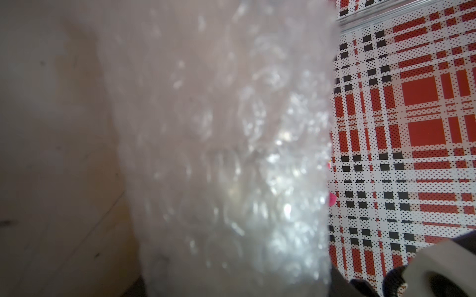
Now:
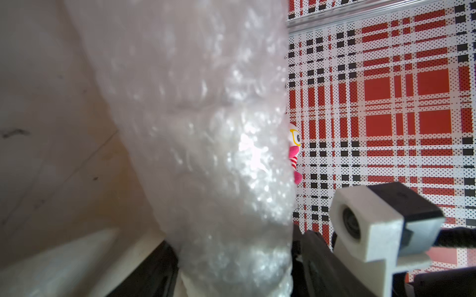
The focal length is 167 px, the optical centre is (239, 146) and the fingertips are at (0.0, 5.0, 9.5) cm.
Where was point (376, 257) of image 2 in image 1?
out of view
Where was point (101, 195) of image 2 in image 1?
[104, 274]
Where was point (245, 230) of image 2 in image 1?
out of view
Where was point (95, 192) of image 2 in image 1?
[96, 273]
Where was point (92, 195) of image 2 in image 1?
[91, 278]
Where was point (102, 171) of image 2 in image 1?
[104, 245]
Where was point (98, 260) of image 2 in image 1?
out of view
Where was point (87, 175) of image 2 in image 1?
[87, 253]
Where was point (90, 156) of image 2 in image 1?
[91, 230]
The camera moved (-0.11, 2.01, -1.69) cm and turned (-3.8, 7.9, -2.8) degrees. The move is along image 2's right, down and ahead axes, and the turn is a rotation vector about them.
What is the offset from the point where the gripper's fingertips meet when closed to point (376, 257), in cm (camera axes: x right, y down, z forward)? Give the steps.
Same point in image 1: out of view, so can't triangulate
Estimated depth: about 9.6 cm
Right of the camera: about 7.9 cm
Down from the camera: about 6.0 cm
Offset = (right, down, depth) - fingertips = (7.9, 6.0, 9.6) - (0.0, 5.0, 9.5) = (7.9, 1.0, 0.1) cm
Would the fingertips close on that exact spot? no
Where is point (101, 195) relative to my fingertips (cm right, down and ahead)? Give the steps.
Same point in image 1: (104, 274)
Lens distortion: small
Without the rotation = (104, 274) rotated by (3.8, -7.9, 2.8) degrees = (63, 265)
Parallax in y = 265 - 195 = 70 px
Pixels from centre = 265 - 146 = 119 px
Depth = (focal length * move down - pixels from centre * move ahead) / parallax = (167 * 2.01 - 119 * (-1.69)) / 70 = (335.67 - (-201.11)) / 70 = 536.78 / 70 = 7.7 cm
Right of the camera: about -6.4 cm
Down from the camera: about 2.1 cm
Offset = (right, down, depth) - fingertips = (-6.4, 2.1, 7.7) - (0.0, 5.0, 9.5) = (-6.4, -2.9, -1.8) cm
Would the fingertips close on that exact spot? no
